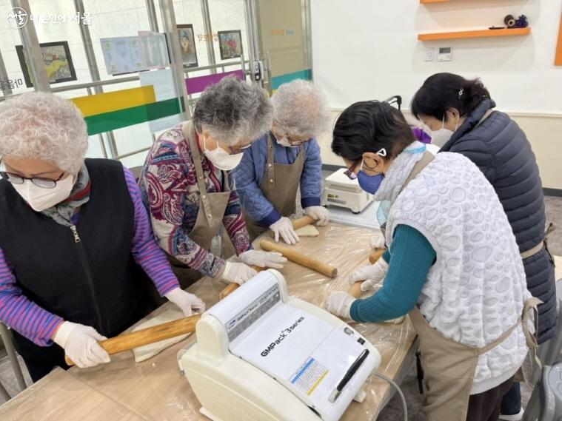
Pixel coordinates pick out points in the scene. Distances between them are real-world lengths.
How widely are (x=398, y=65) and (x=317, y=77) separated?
103cm

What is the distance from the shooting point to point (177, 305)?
4.32ft

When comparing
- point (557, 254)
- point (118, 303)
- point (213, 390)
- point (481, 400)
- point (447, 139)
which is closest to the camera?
point (213, 390)

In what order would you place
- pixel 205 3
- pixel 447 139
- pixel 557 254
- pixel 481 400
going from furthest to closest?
pixel 205 3
pixel 557 254
pixel 447 139
pixel 481 400

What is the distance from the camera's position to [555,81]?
11.4 feet

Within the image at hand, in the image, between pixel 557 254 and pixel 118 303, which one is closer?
pixel 118 303

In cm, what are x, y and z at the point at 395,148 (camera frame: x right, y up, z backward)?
(29, 16, -98)

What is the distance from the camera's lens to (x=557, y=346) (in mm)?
1712

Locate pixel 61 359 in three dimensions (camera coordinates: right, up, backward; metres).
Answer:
(-0.74, -0.50, -1.31)

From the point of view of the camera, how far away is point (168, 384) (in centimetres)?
105

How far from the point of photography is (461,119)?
1564mm

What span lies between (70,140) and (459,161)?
0.96 m

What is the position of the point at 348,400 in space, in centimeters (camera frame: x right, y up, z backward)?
(15, -41, -85)

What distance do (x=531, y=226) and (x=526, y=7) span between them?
2.99 metres

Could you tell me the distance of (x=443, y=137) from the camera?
172 centimetres

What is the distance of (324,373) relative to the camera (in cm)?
85

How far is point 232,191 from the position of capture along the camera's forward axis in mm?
1626

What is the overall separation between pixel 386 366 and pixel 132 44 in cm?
300

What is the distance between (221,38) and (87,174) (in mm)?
3255

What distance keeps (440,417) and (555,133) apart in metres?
3.54

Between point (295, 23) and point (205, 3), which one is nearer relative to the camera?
point (205, 3)

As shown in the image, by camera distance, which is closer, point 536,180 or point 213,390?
point 213,390

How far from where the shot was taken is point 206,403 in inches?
36.6
